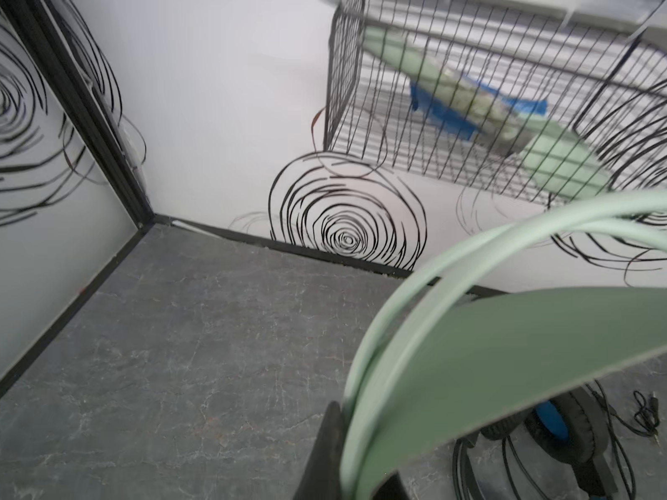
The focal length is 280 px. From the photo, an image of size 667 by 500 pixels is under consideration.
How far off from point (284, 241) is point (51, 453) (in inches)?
16.54

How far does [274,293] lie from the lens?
1.636ft

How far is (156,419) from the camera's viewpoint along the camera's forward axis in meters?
0.37

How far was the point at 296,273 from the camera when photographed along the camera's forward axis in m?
0.53

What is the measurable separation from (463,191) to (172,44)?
0.47 m

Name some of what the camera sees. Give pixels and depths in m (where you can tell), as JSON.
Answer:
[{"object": "black headphones", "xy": [569, 428], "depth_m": 0.309}, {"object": "green headband", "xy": [539, 338]}]

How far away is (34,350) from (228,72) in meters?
0.48

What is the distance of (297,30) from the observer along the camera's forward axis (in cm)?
34.9

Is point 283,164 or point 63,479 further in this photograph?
point 283,164

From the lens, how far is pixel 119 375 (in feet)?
1.33

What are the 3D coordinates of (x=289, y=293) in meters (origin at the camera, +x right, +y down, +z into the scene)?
(-0.076, 0.073, 0.500)

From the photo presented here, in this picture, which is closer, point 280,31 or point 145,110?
point 280,31

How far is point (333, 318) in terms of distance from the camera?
1.560ft

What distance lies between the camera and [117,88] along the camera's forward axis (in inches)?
18.56

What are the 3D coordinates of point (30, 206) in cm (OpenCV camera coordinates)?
(-44.1, -6.0, 43.9)

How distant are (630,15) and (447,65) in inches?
8.67

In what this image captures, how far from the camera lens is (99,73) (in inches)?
18.08

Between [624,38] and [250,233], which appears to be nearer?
[624,38]
